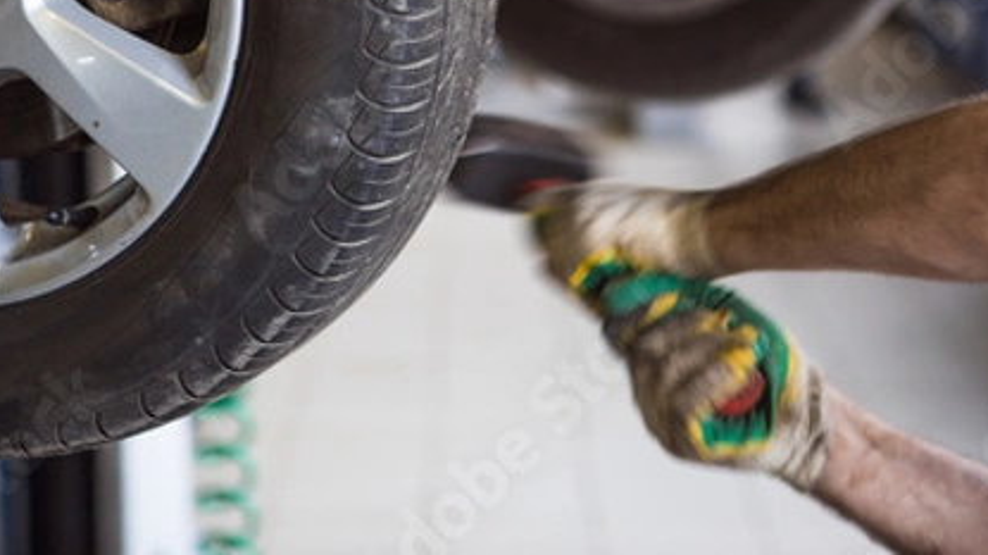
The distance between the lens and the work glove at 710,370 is 1.43 metres.
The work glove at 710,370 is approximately 0.10 metres in width.
